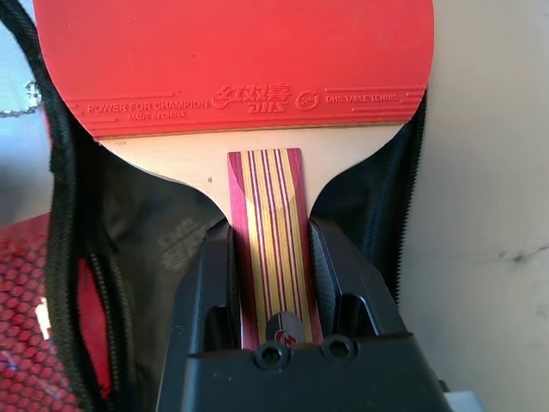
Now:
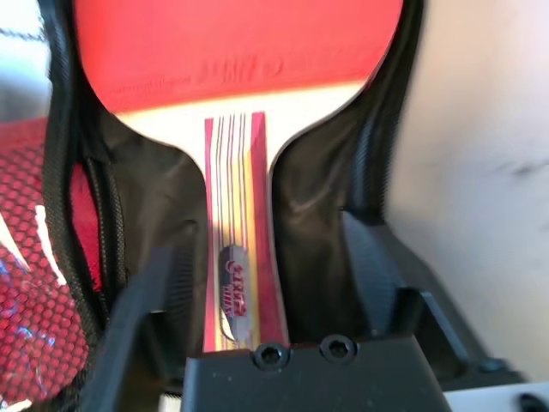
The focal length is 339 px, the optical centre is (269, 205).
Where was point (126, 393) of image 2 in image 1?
on the gripper
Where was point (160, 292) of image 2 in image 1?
on the gripper
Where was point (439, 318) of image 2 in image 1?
on the gripper
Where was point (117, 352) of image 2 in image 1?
on the gripper
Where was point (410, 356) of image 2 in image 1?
on the gripper
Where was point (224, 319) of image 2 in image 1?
out of view
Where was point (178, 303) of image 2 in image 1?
on the gripper
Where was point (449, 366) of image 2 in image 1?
on the gripper
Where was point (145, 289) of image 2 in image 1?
on the gripper
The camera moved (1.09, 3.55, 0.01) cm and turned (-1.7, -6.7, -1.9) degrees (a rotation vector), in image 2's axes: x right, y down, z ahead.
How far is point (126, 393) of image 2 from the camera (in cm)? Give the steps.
Match in image 1: it moves with the camera, so can't triangulate
Depth by eye ≈ 7.0 cm
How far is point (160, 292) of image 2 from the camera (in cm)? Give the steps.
Match in image 1: it moves with the camera, so can't triangulate
Depth by eye ≈ 9.1 cm
